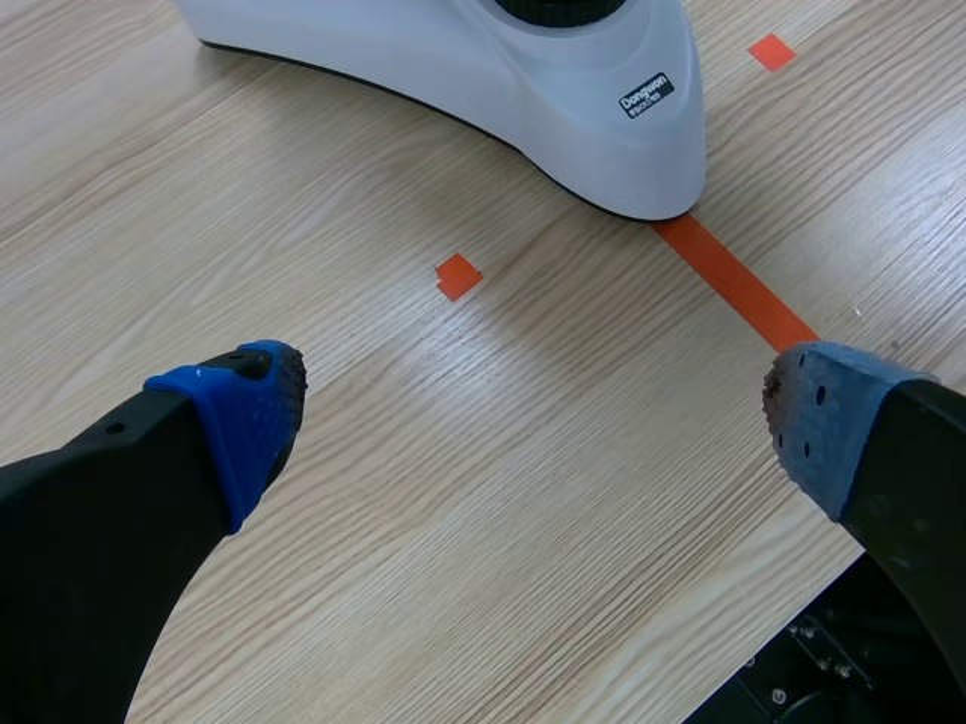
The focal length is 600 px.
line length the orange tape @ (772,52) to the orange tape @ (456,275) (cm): 22
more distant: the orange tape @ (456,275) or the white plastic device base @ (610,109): orange tape
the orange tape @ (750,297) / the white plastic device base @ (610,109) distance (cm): 11
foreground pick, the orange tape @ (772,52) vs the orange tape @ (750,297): orange tape @ (750,297)
